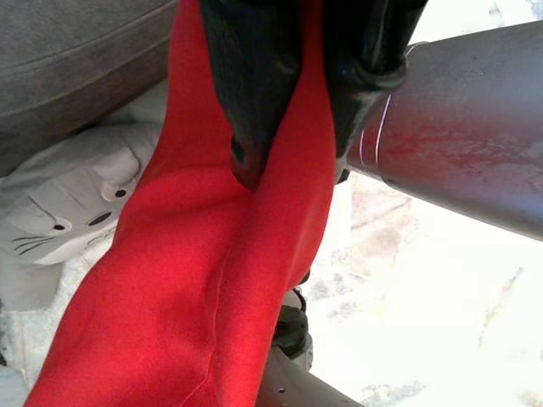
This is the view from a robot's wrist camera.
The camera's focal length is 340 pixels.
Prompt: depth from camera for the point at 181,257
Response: Approximately 0.101 m.

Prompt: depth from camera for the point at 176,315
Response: Approximately 0.104 m.

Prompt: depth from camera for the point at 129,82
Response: Approximately 0.381 m.

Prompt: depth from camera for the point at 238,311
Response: Approximately 0.065 m.

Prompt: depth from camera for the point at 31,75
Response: Approximately 0.292 m.

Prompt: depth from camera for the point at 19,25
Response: Approximately 0.266 m.

